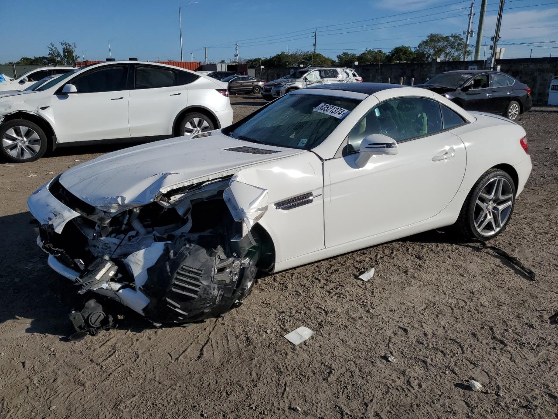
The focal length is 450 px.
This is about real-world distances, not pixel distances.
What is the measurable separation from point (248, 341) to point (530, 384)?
172 centimetres

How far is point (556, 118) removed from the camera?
51.8 feet

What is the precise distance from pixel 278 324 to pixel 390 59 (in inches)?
2554

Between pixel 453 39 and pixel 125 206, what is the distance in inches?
2610

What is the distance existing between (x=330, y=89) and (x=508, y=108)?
12.4m

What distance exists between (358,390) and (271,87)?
2146 centimetres

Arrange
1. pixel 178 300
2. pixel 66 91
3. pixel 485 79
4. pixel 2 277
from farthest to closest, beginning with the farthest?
1. pixel 485 79
2. pixel 66 91
3. pixel 2 277
4. pixel 178 300

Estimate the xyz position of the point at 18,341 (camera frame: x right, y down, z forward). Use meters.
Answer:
(-1.73, 0.87, 2.98)

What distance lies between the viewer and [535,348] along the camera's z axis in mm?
2941

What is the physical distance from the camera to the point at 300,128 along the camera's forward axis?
395 centimetres

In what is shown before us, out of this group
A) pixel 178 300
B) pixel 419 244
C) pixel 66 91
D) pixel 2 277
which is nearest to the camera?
pixel 178 300

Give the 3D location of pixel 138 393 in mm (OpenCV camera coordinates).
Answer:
(-795, 1040, 2547)

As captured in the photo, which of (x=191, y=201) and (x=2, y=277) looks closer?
(x=191, y=201)

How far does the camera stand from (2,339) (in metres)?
2.99

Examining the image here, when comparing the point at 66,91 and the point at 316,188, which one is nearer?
the point at 316,188

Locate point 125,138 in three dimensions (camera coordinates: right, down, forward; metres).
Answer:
(-2.80, -1.30, 8.17)

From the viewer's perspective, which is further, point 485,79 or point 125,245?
point 485,79

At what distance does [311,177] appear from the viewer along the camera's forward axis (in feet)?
11.1

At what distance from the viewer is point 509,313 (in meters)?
3.36

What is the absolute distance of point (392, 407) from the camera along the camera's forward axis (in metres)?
2.44

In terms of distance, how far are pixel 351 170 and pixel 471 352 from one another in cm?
154

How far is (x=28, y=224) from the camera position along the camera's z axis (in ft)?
16.4

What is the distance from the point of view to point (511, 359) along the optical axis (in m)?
2.84
